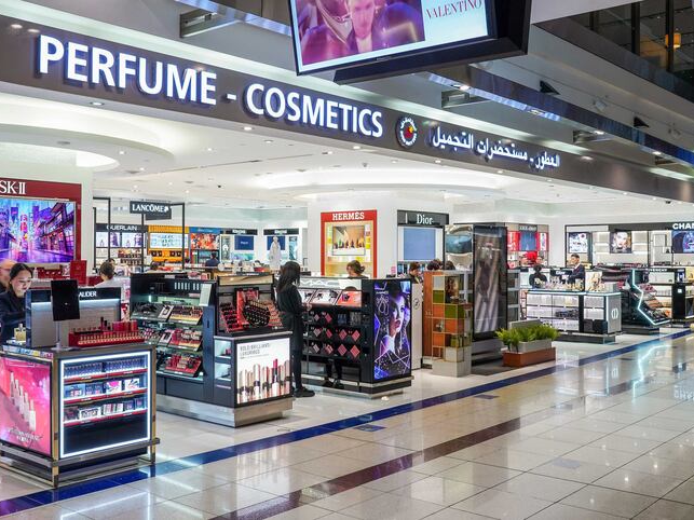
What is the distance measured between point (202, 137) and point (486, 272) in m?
4.76

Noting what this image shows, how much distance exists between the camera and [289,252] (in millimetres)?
28466

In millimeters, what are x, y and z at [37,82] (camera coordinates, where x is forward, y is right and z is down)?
(4865, -2141, -1228)

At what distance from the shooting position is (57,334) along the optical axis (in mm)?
5152

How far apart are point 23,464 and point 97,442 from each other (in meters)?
0.60

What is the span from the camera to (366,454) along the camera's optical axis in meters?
5.81

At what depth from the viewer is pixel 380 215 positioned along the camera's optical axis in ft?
60.4

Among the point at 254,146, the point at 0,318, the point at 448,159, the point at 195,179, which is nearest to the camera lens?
the point at 0,318

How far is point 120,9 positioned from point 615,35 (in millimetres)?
6457

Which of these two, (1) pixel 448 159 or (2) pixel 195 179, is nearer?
(1) pixel 448 159

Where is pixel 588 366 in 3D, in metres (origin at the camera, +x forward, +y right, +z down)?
(10.81, 3.60, 1.59)

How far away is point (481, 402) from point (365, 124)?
3310 millimetres

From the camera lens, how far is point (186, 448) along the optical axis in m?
5.95

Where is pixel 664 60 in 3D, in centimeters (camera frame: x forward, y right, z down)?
(1026, 447, -281)

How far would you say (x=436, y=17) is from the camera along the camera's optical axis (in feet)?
10.8

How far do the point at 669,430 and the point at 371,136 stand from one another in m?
4.10

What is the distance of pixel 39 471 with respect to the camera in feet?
16.5

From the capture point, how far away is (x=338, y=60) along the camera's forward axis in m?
3.71

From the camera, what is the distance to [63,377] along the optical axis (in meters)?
4.96

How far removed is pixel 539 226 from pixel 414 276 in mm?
14782

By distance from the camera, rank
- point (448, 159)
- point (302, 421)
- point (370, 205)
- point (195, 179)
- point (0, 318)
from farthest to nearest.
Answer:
point (370, 205) → point (195, 179) → point (448, 159) → point (302, 421) → point (0, 318)

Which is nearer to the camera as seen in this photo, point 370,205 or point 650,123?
point 650,123

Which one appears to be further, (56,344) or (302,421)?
(302,421)
